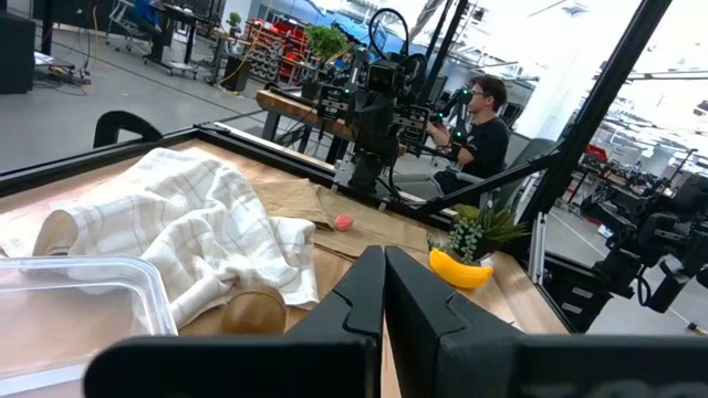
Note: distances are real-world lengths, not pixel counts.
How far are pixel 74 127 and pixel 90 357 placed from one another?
11.101 feet

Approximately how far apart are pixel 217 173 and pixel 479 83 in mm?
2076

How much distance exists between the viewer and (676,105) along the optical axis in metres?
3.832

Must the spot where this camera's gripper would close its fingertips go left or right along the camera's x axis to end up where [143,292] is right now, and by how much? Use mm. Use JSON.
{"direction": "left", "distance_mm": 158}

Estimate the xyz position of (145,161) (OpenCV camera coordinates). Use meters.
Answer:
(-0.280, -0.053, 0.473)

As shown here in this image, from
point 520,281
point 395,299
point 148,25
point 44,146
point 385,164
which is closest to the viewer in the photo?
point 395,299

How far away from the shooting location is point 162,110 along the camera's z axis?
12.917 feet

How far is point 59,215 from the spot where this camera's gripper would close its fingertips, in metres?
0.282

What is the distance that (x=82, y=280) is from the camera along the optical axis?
23.6 cm

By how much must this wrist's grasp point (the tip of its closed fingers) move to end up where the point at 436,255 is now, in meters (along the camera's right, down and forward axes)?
(0.115, 0.065, 0.450)

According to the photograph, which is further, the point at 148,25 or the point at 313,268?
the point at 148,25

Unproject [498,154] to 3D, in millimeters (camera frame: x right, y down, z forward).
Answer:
(862, -291, 2169)

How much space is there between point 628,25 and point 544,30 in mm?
4369

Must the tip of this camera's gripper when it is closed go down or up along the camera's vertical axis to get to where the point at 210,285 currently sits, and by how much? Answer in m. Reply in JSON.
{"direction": "down", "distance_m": 0.054}

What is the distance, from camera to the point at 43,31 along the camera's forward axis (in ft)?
12.411

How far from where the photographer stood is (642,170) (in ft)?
13.363

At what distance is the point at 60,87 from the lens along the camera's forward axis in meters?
3.540

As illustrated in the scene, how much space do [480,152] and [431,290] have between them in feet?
7.383

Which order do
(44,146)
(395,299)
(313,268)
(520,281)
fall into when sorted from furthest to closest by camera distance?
(44,146) > (520,281) > (313,268) > (395,299)

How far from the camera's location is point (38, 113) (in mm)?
2841

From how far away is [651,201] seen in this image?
77.2cm

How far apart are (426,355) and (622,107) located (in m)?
5.239

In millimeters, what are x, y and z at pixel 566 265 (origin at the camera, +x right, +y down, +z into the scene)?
(477, 144, 805)

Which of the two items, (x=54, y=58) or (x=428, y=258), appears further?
(x=54, y=58)

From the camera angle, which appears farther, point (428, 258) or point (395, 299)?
point (428, 258)

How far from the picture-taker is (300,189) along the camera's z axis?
66.7 cm

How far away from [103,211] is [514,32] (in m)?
5.091
